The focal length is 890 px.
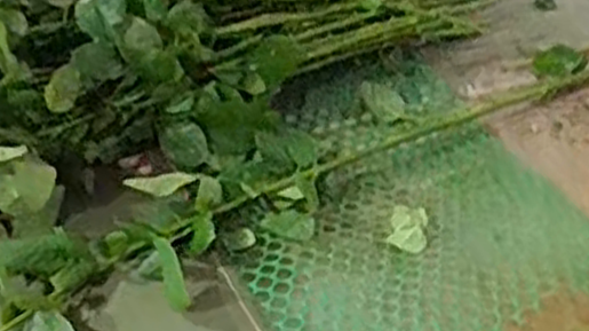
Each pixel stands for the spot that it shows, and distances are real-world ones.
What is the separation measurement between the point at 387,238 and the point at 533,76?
0.977 ft

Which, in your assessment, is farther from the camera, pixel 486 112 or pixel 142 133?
pixel 486 112

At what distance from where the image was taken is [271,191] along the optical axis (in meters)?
0.78

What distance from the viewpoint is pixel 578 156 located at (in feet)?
2.82

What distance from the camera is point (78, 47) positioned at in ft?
2.54

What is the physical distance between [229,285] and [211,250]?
3.7cm

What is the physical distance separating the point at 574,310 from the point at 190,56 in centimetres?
39.5

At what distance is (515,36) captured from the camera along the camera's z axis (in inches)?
38.08

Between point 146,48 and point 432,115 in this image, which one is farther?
point 432,115

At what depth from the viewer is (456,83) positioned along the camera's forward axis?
3.030 ft

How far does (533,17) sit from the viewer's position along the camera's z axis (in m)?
0.99

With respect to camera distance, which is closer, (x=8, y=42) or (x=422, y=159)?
(x=8, y=42)

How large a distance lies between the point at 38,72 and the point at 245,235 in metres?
0.22

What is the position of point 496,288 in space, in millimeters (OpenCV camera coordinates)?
(153, 92, 677)

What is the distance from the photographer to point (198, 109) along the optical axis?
0.81 m

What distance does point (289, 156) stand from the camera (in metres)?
0.82

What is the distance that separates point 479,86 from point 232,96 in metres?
0.27

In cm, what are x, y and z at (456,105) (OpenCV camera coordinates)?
(16.2, -5.9, 89.9)

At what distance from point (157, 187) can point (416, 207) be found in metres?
0.23

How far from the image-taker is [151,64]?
0.79 metres

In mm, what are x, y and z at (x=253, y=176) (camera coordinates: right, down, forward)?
(-37, 10, 810)
